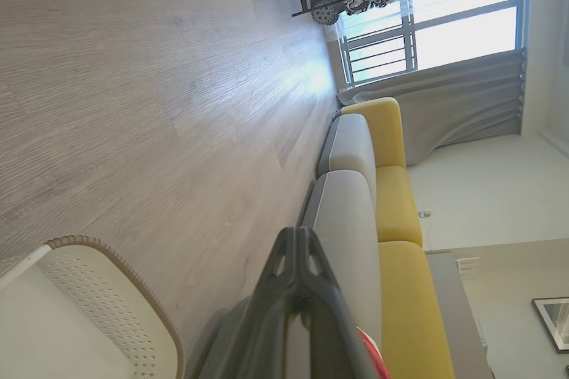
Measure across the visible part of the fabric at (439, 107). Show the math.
Real span ≈ 91.1 cm
Opposite edges: (430, 68), (449, 144)
Span in pixels = √((449 - 430)² + (144 - 68)²) = 78 px
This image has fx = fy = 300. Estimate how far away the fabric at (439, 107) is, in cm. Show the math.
Distance from the camera = focal length · real span / span in pixels = 300 · 91.1 / 78 = 350.4 cm
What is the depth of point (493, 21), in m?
3.28
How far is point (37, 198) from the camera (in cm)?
44.1
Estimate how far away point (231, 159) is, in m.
1.02
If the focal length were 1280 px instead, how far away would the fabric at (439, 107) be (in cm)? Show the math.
Distance from the camera = focal length · real span / span in pixels = 1280 · 91.1 / 78 = 1495.0 cm
